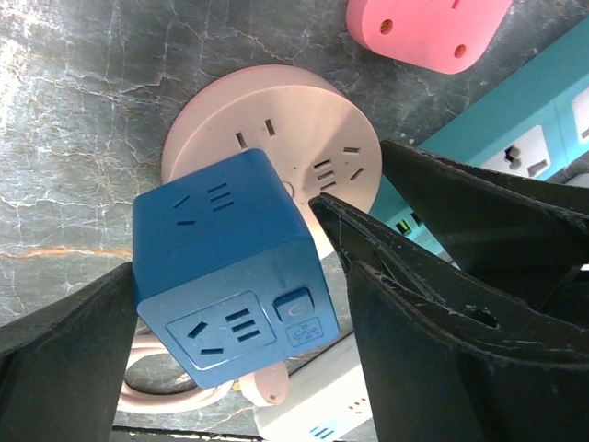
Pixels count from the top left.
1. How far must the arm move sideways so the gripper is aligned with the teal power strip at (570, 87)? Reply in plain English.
Roughly 15.1 centimetres to the right.
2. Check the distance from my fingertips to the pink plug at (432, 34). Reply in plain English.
approx 12.7 centimetres
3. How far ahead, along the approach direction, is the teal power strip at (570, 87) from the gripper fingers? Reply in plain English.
Estimated 8.2 centimetres.
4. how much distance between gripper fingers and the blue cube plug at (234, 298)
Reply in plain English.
Looks like 2.5 centimetres.
